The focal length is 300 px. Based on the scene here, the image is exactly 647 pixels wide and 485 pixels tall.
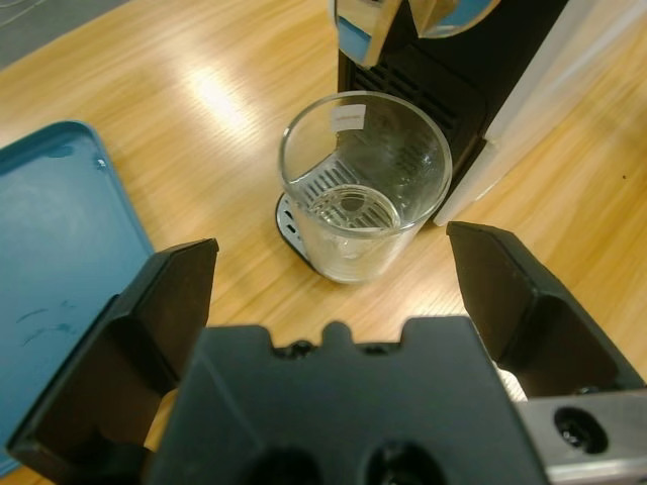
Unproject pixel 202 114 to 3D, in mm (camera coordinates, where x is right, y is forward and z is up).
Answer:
(-115, 269, 132)

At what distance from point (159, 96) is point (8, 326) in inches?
8.72

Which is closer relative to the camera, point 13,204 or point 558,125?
point 13,204

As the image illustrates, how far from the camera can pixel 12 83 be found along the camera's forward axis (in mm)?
280

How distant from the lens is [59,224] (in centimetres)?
22.7

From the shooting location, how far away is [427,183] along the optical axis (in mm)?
140

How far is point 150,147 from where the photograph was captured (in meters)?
0.256

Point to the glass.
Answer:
(364, 183)

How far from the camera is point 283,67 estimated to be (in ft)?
0.956

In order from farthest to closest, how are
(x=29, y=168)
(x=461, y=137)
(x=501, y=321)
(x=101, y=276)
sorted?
(x=29, y=168)
(x=101, y=276)
(x=461, y=137)
(x=501, y=321)

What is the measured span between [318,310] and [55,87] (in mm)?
333

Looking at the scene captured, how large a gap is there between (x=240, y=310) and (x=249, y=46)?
0.875ft

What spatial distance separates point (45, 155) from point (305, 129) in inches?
10.17

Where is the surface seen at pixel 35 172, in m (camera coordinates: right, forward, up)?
(-0.244, 0.243, 0.075)

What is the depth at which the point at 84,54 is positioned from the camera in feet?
0.966

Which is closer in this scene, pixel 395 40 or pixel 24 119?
pixel 395 40

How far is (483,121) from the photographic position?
0.121m

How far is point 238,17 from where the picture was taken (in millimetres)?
315
